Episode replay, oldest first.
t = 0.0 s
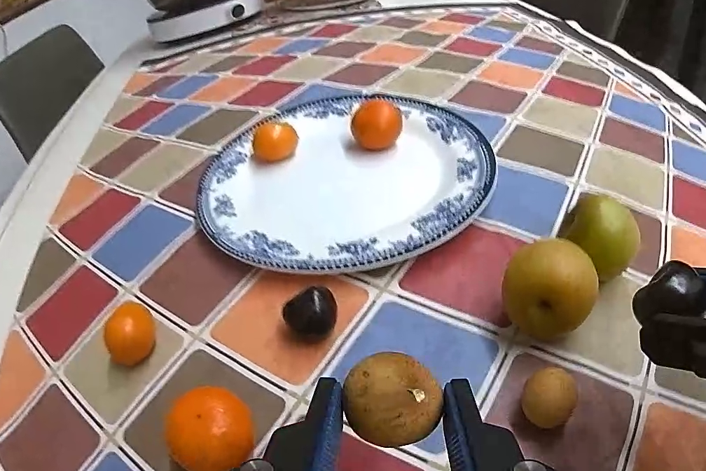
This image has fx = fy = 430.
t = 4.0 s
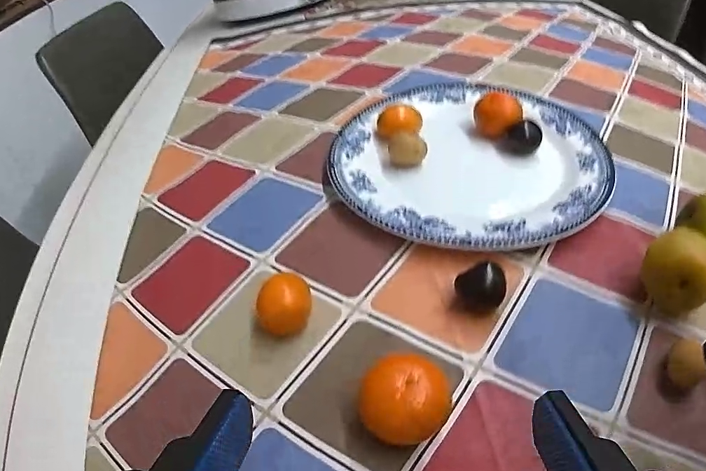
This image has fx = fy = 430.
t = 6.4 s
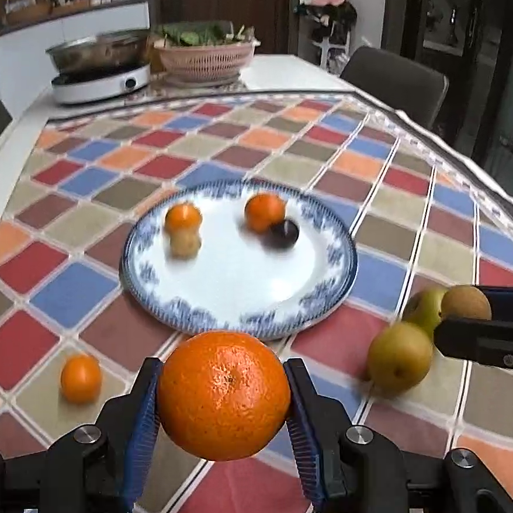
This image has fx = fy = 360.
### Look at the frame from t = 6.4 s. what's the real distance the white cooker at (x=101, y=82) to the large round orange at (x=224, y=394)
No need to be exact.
Approximately 79 cm.

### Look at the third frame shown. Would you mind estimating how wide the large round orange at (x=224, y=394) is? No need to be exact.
Approximately 4 cm.

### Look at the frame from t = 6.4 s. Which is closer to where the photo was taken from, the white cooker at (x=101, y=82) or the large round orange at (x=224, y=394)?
The large round orange.

